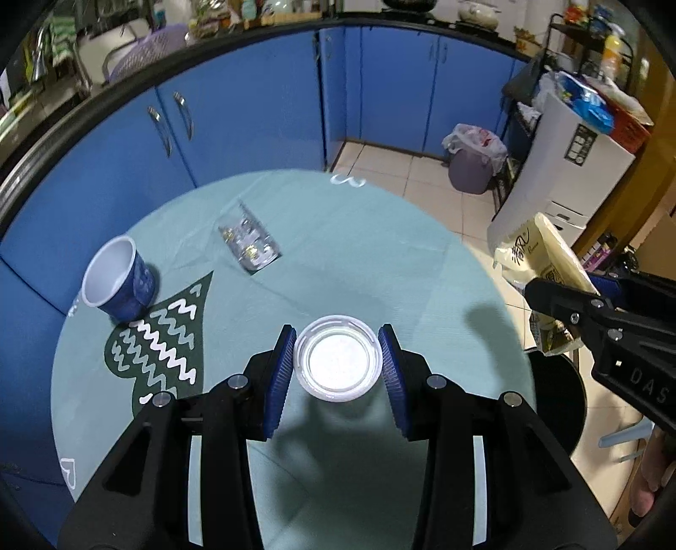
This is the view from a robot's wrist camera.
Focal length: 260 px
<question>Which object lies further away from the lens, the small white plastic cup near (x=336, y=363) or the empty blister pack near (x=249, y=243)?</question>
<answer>The empty blister pack is further.</answer>
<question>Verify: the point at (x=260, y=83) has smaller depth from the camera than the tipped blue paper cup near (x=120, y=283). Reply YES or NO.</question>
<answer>NO.</answer>
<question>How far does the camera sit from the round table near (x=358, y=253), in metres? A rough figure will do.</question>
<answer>It's about 0.24 m away.</answer>
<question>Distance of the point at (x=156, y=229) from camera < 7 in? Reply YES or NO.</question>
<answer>NO.</answer>
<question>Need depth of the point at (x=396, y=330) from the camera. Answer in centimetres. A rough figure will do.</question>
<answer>20 cm from the camera.</answer>
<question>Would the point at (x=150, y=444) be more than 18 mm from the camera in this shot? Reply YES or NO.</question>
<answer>YES.</answer>
